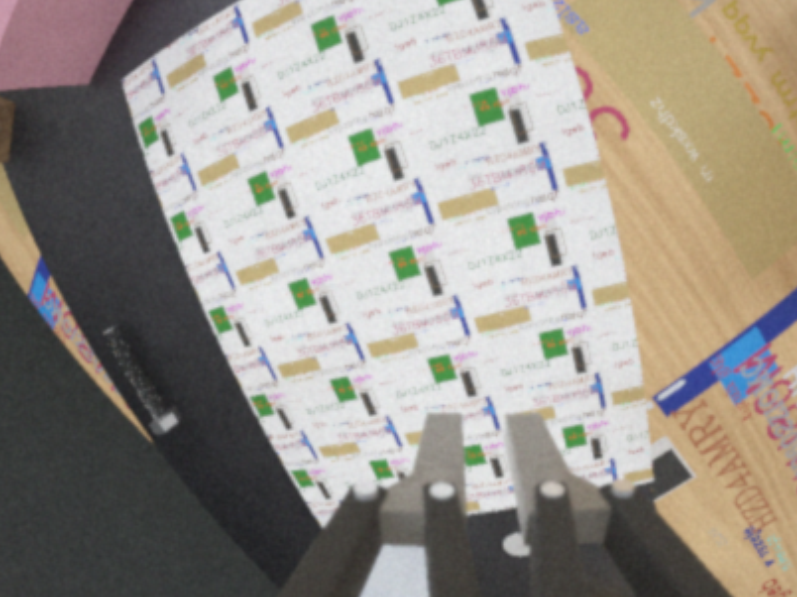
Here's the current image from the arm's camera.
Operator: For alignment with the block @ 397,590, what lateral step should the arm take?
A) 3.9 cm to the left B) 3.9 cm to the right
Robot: A)
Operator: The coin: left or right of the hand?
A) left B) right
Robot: B)
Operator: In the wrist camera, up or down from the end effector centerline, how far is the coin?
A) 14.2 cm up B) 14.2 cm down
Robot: B)
